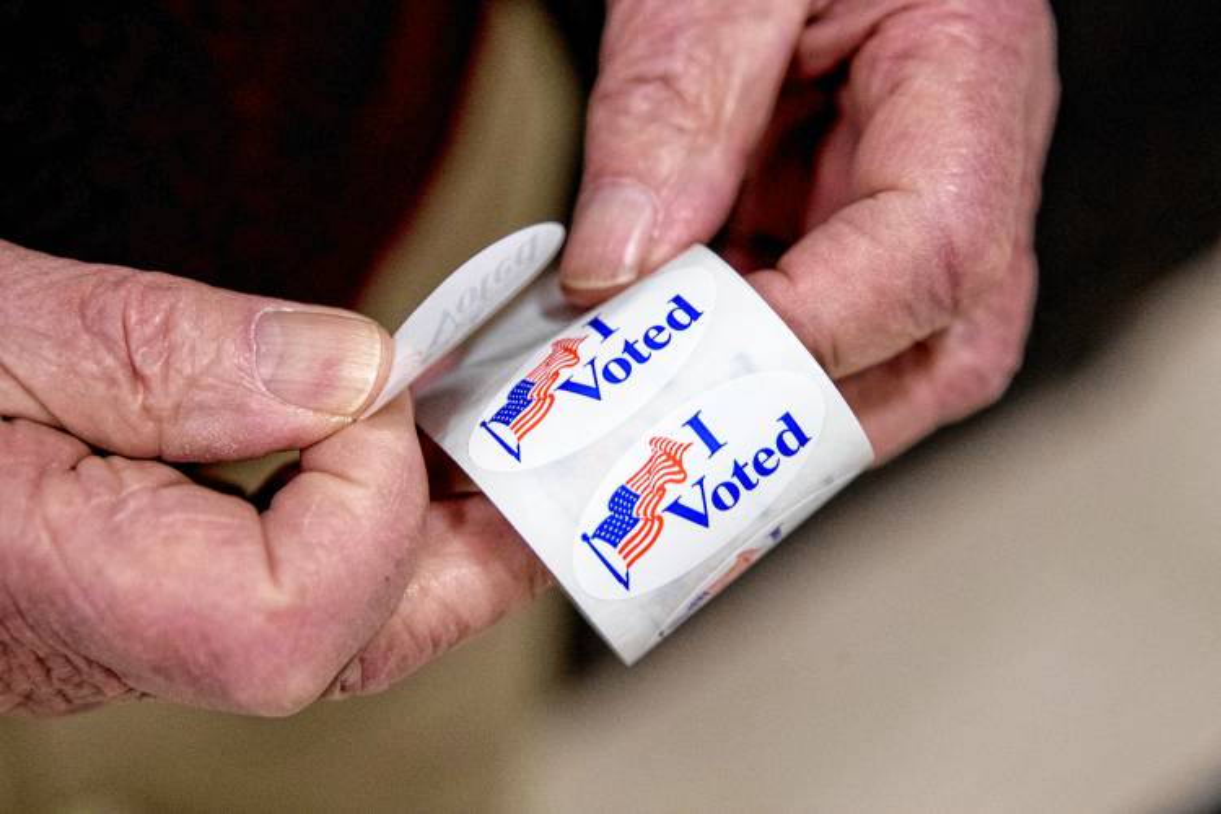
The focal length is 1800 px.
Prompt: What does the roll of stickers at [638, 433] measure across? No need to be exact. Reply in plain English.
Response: A grasp on the roll of stickers at [638, 433] requires a jaw opening of about 57 mm.

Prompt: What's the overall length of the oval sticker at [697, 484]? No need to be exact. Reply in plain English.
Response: Measured along its longest side, the oval sticker at [697, 484] is about 47 mm.

